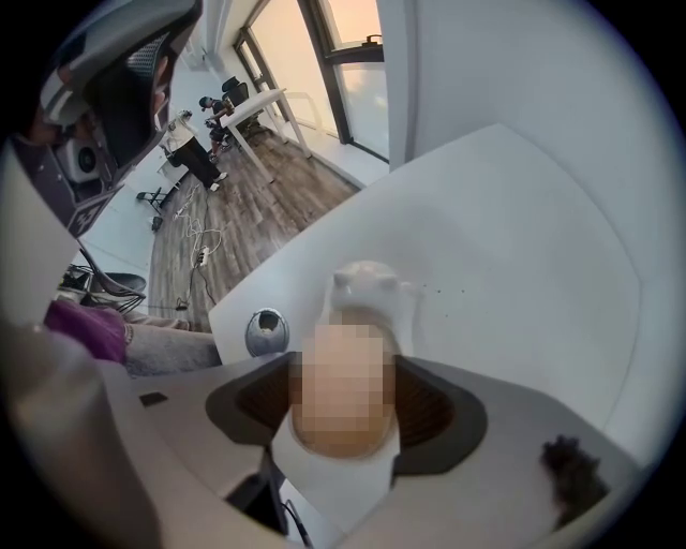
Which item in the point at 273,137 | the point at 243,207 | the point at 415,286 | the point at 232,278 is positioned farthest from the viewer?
the point at 273,137

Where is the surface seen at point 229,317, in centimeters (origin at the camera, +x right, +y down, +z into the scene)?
(-16.1, 5.8, 19.4)

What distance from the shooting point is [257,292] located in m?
0.198

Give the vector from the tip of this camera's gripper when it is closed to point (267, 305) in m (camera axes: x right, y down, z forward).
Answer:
(-0.091, -0.017, 0.082)

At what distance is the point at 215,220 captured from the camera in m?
1.639

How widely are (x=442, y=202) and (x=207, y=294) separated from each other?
1853 millimetres

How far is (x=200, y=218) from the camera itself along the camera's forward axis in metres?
1.779

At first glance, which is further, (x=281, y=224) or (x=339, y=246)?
(x=281, y=224)

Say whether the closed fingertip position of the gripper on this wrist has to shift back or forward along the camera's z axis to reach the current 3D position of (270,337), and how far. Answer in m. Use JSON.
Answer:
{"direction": "forward", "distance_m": 0.066}

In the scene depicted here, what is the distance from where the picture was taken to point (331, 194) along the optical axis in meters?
1.323

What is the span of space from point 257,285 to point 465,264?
257 mm

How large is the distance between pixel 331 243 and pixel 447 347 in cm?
17.3

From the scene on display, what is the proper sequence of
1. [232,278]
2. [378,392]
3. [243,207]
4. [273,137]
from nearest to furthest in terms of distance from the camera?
1. [378,392]
2. [232,278]
3. [243,207]
4. [273,137]

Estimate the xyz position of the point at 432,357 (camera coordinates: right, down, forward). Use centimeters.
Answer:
(8.3, 7.9, 13.7)

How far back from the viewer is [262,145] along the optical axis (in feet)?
6.810

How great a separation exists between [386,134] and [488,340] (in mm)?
1403

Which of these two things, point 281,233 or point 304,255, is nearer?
point 304,255

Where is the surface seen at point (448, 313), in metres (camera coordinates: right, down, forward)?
(0.104, 0.038, 0.147)

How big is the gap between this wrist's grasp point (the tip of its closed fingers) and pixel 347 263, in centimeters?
10.5

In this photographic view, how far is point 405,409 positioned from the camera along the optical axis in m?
0.071

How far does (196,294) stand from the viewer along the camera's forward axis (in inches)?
52.18

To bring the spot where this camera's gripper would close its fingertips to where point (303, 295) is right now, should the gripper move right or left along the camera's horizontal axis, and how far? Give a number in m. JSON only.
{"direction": "left", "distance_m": 0.042}

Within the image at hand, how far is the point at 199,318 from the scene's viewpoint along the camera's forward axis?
1219 millimetres

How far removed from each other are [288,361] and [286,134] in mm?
2831

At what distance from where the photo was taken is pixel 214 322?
0.649 ft

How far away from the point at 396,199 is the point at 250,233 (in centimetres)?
157.5

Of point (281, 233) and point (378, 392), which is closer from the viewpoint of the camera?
point (378, 392)
